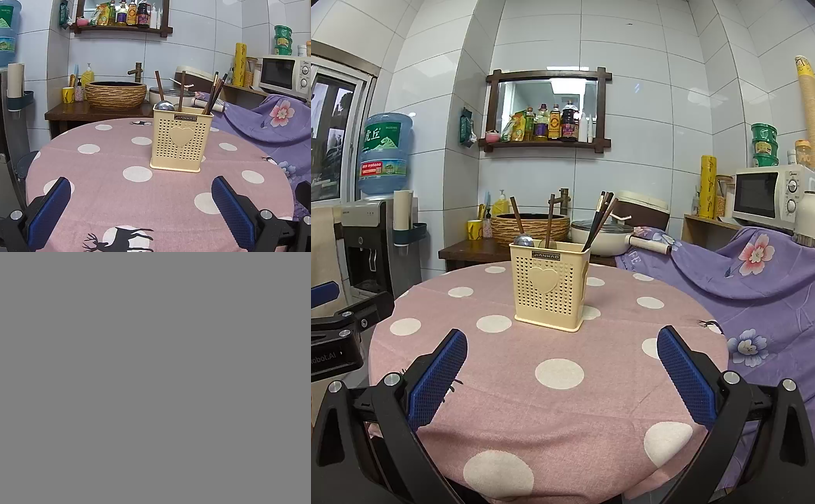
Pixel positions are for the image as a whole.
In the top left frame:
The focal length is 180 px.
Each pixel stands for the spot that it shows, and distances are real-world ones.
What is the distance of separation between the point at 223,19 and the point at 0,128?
179.7 cm

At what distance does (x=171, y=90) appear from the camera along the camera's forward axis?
103.9cm

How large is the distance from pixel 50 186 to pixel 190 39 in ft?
4.539

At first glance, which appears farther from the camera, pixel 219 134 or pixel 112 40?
pixel 112 40

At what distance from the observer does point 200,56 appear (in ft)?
4.427

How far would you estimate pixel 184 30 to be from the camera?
4.117ft

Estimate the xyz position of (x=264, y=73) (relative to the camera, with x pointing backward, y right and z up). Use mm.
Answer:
(-1039, 784, 372)

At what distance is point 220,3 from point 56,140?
1.626 meters

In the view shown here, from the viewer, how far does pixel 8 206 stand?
706mm

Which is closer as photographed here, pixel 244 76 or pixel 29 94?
pixel 29 94

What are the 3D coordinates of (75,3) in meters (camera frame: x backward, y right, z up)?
(-1.010, -0.600, 0.964)

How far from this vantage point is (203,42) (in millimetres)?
1313

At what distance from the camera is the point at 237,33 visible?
1.331 m

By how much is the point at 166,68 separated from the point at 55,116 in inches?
35.10

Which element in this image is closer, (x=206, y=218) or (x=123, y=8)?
(x=206, y=218)

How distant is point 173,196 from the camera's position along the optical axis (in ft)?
1.121

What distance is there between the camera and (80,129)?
649 mm
